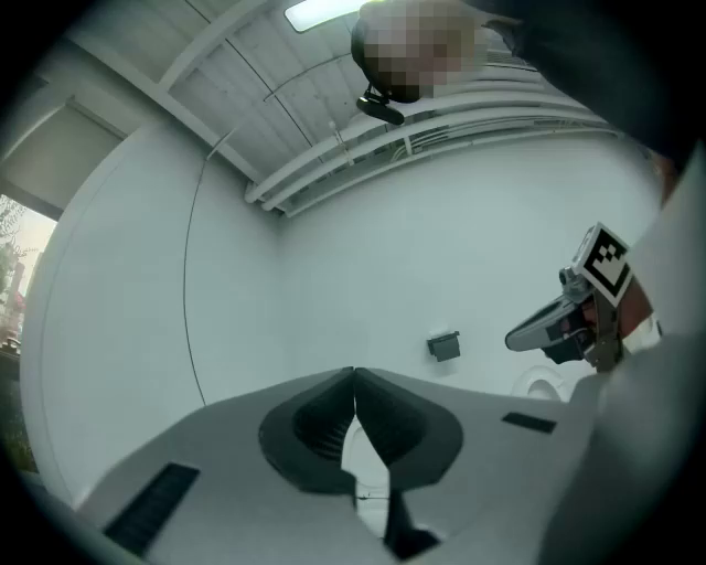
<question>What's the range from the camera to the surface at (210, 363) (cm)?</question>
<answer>72</answer>
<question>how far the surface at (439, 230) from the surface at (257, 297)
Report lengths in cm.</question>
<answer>153</answer>
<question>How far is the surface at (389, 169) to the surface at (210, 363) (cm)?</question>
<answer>220</answer>
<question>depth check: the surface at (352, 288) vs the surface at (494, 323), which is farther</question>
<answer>surface at (352, 288)</answer>
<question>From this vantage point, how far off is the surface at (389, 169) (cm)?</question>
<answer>152</answer>
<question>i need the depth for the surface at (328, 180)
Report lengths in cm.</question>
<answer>193</answer>
